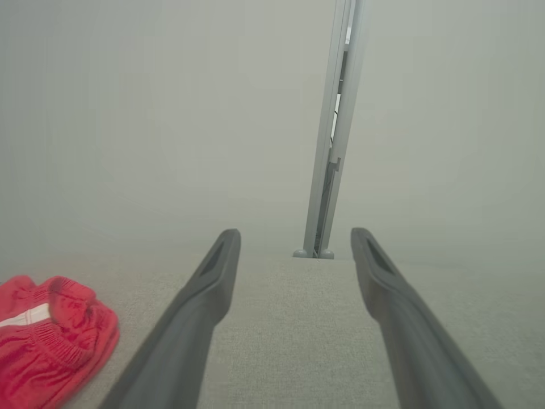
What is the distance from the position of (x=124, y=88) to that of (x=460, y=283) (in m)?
0.766

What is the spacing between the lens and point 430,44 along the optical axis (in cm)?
60.6

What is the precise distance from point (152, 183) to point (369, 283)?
71.3 cm

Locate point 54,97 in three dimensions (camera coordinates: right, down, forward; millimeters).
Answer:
(-478, -235, 650)

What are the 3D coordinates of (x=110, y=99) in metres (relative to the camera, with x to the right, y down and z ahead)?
(-0.355, -0.230, 0.651)

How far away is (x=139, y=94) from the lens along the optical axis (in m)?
0.646

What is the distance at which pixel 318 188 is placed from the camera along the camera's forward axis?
717mm

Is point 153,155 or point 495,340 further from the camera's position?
point 153,155

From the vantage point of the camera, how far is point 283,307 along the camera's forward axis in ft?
1.103

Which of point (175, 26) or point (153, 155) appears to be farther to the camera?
point (153, 155)

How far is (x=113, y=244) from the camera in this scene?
773 millimetres

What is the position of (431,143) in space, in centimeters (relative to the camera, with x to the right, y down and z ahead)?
(40.0, -15.6, 67.4)

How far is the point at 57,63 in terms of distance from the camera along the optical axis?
0.627 meters

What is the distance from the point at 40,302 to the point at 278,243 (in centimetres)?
55.3

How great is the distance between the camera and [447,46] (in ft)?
1.986

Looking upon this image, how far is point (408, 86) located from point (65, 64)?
759 mm

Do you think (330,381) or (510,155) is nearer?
(330,381)

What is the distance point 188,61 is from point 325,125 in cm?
32.8

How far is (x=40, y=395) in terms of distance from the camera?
0.199m

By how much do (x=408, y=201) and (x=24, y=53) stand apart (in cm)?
94.7

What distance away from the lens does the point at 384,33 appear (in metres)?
0.607

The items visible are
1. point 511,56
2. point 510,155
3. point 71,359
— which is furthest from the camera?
point 510,155

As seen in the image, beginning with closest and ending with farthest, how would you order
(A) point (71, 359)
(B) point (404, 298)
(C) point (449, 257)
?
1. (B) point (404, 298)
2. (A) point (71, 359)
3. (C) point (449, 257)
